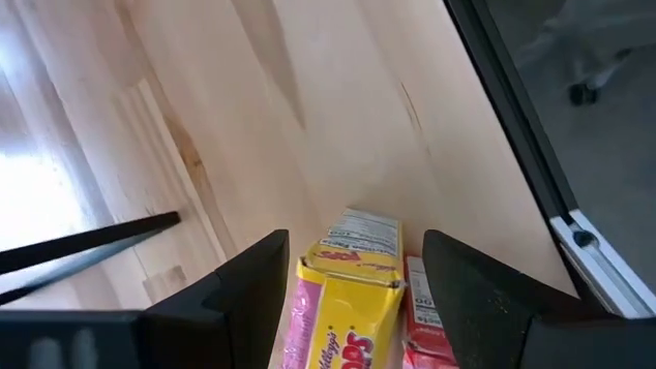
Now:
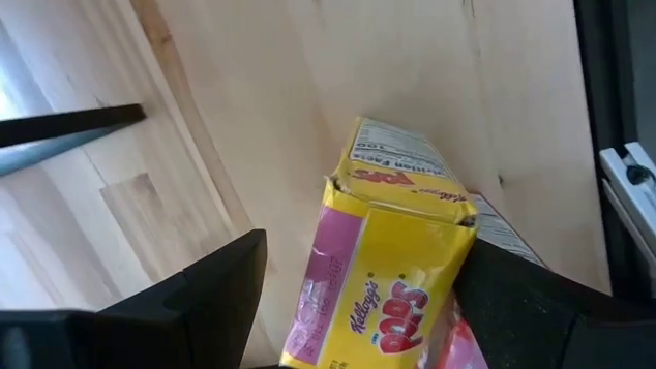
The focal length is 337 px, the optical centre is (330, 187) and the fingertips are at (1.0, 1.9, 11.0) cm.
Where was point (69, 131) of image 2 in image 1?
[124, 236]
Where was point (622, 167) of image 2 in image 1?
[569, 233]
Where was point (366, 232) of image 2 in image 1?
[325, 294]
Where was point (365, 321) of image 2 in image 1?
[331, 365]
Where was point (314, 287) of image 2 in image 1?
[293, 340]
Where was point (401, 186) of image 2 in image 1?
[351, 262]
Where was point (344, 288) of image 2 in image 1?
[313, 339]
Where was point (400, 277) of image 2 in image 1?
[351, 328]
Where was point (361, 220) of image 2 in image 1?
[321, 286]
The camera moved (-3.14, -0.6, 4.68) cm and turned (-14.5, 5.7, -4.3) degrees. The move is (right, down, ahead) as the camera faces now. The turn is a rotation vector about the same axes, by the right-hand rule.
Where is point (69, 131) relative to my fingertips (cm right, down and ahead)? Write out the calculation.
Same point in image 1: (124, 236)
Lens distortion: small
Corrected for the turn = (124, 236) rotated by (14.5, -5.7, 4.3) degrees = (74, 133)
Disparity in x = 74 - 69 = 5 px, too small to triangulate
Depth: about 17.7 cm
Right of the camera: about -13.9 cm
Down from the camera: about -3.0 cm
Offset = (right, down, depth) - fingertips = (-13.9, -3.0, 17.7) - (1.0, 1.9, 11.0) = (-14.9, -4.9, 6.7) cm
Between the fingers? no
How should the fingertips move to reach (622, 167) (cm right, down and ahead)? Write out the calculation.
Same point in image 1: (569, 233)
Lens distortion: small
Corrected for the turn = (569, 233) rotated by (14.5, -5.7, 4.3) degrees = (519, 163)
Disparity in x = 519 - 622 = -103 px
Pixels from centre = 519 - 330 = 189 px
Depth = (focal length * move right - pixels from centre * move ahead) / disparity = (337 * (-3.14) - 189 * 4.68) / (-103) = (-1058.18 - 884.52) / (-103) = -1942.7 / (-103) = 18.9 cm
Right of the camera: about 16.7 cm
Down from the camera: about -1.1 cm
Offset = (right, down, depth) - fingertips = (16.7, -1.1, 18.9) - (1.0, 1.9, 11.0) = (15.7, -3.0, 7.9) cm
Between the fingers? no
